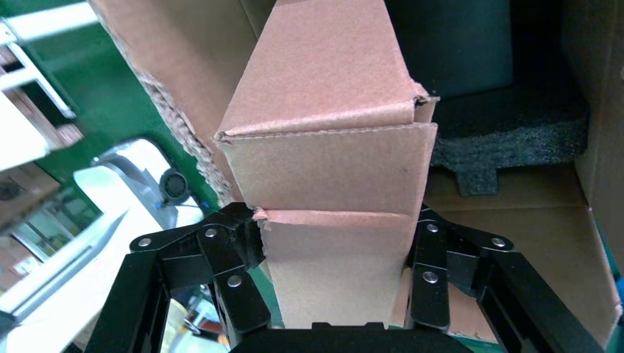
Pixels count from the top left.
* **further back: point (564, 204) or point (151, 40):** point (564, 204)
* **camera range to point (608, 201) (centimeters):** 26.1
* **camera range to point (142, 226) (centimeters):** 177.6
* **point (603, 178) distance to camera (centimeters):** 26.8
